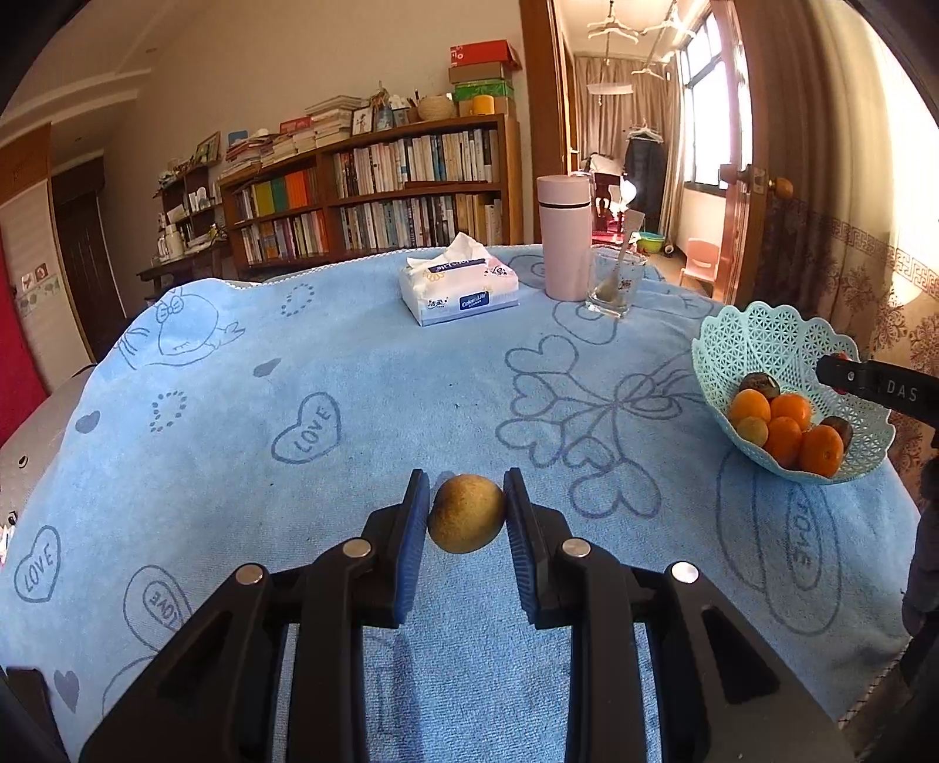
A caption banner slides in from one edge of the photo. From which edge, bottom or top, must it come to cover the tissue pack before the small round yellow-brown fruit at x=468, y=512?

Top

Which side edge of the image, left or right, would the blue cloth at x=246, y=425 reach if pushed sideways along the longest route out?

Right

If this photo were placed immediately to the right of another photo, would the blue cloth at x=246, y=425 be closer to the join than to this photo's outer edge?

Yes

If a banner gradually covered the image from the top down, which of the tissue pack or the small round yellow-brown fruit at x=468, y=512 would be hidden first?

The tissue pack

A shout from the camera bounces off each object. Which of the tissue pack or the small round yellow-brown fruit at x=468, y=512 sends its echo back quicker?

The small round yellow-brown fruit

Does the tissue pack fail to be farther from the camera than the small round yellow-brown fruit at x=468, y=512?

No

